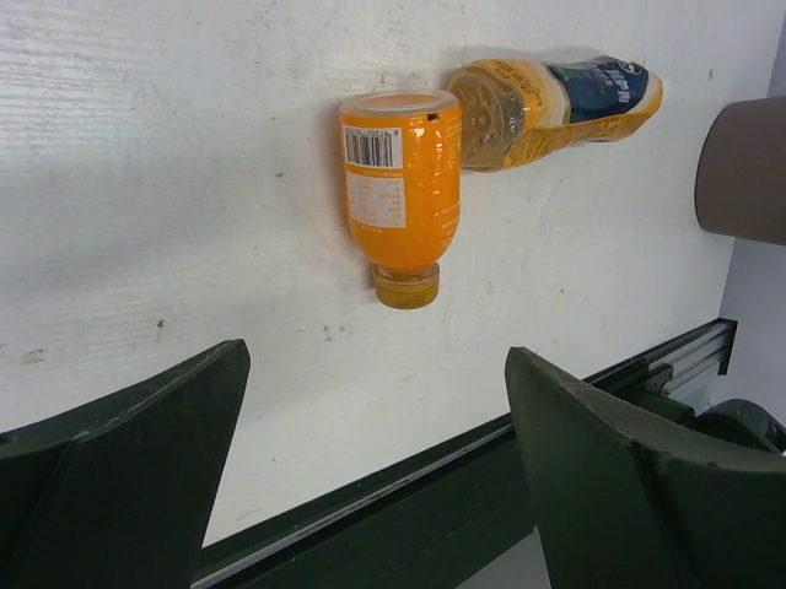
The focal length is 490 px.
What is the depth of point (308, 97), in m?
0.255
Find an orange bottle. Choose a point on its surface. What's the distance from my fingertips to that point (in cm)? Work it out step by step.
Where the fingertips would meet: at (374, 355), depth ≈ 14.9 cm
Orange bottle: at (399, 135), depth ≈ 22.5 cm
Ahead = object depth - fingertip depth = 22.5 - 14.9 = 7.6 cm
Right of the fingertips ≈ 0.9 cm
Down from the fingertips ≈ -9.4 cm
Straight-line distance = √(ahead² + right² + down²) = √(7.6² + 0.9² + (-9.4)²) = 12.1 cm
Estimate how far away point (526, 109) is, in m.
0.266
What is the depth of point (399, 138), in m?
0.226
